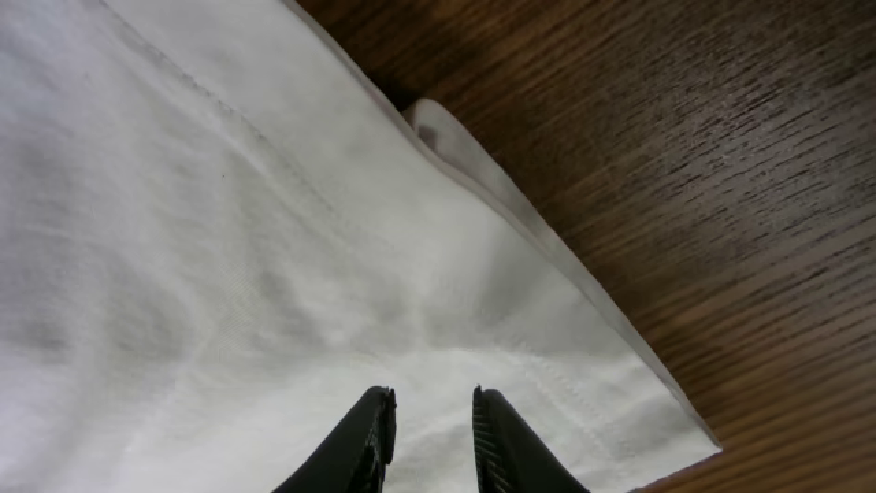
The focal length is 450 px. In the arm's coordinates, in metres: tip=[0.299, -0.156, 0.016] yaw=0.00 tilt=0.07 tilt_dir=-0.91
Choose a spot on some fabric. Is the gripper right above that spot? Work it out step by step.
Fabric: at (256, 260)
Spot straight below the gripper: (429, 336)
Gap right in the picture ~ -0.042 m
Gap up in the picture ~ 0.022 m
Picture right, in the arm's axes = (cos(yaw), sin(yaw)) = (cos(0.00), sin(0.00)) = (1.000, 0.000)
Picture up, in the arm's axes = (-sin(yaw), cos(yaw)) = (0.000, 1.000)
Move = gap right * picture right + gap up * picture up = -0.042 * (1.000, 0.000) + 0.022 * (0.000, 1.000) = (-0.042, 0.022) m
New position = tip + move = (0.299, -0.156) + (-0.042, 0.022) = (0.257, -0.134) m
Distance to move = sqrt((-0.042)**2 + 0.022**2) = 0.047 m
Lined up (within 0.02 m)? 0.047 >= 0.02, so no
